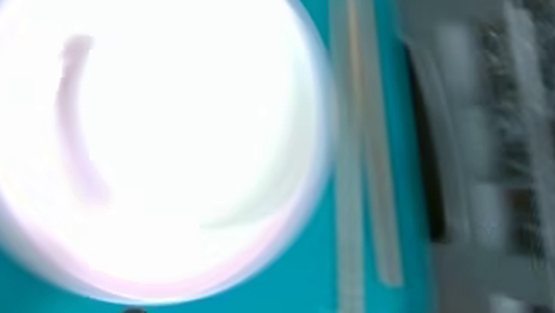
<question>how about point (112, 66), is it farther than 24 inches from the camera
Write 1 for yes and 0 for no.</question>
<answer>0</answer>
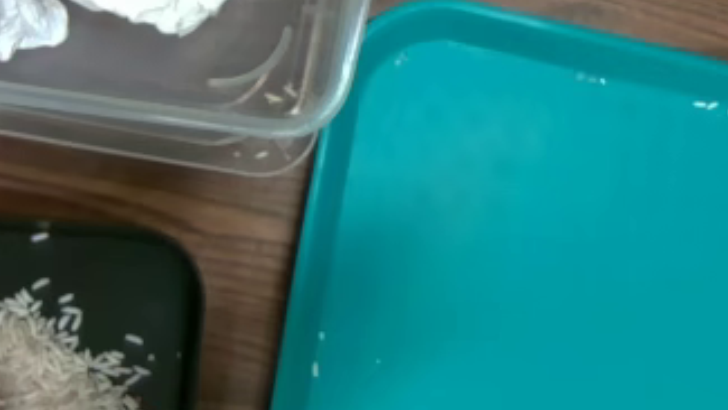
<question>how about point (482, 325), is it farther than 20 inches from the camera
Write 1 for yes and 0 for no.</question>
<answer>0</answer>
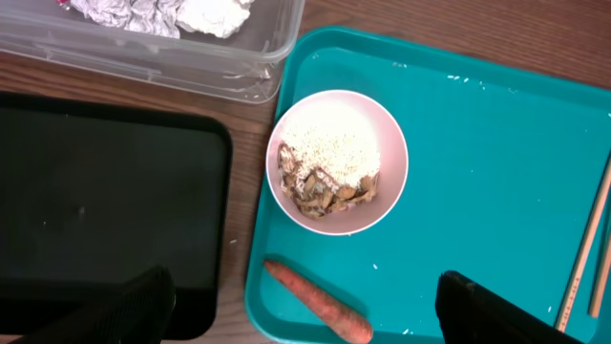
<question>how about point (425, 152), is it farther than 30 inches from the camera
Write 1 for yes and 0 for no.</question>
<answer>0</answer>
